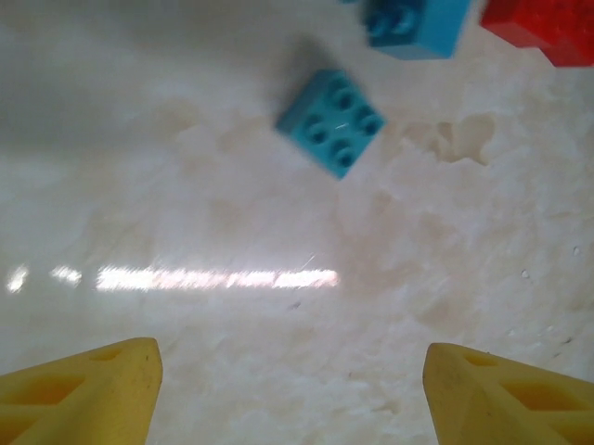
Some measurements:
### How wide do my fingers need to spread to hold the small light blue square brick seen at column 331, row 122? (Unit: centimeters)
approximately 3.4 cm

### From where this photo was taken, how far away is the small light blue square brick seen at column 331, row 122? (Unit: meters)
approximately 0.143 m

